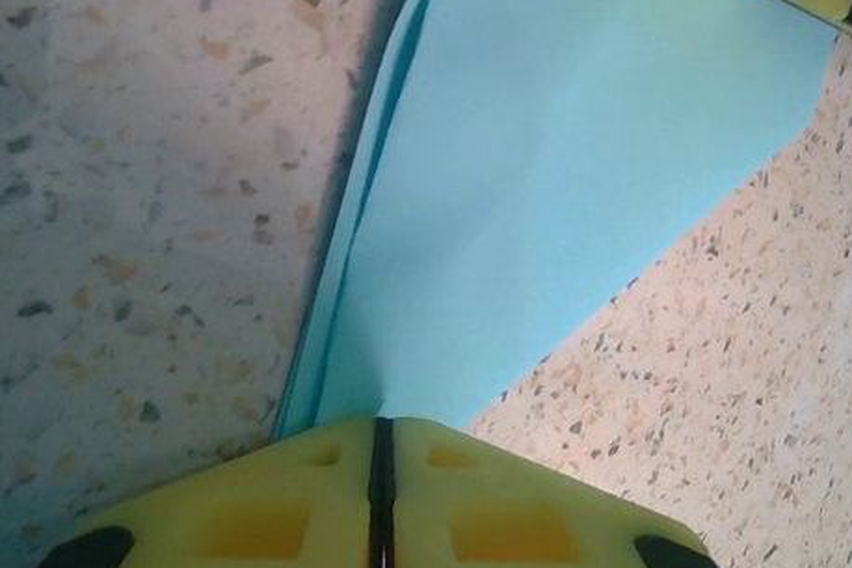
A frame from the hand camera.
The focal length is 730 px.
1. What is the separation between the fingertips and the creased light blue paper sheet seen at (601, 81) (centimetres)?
6.1 centimetres
